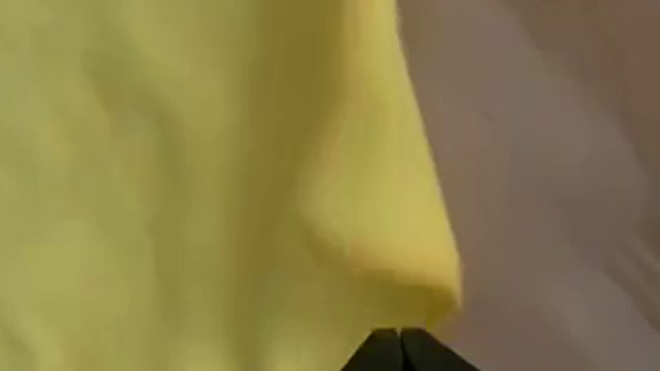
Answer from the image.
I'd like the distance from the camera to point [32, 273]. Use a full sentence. Along the camera's viewing axis, point [32, 273] is 19.1cm out.
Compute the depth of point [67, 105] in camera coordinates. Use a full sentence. The range from the camera to point [67, 105] is 19.3cm.
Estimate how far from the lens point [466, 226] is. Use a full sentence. Seen from the camera, point [466, 226] lies at a depth of 16.5cm.
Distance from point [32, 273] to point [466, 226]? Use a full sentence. Going straight from point [466, 226] to point [32, 273] covers 12.8cm.
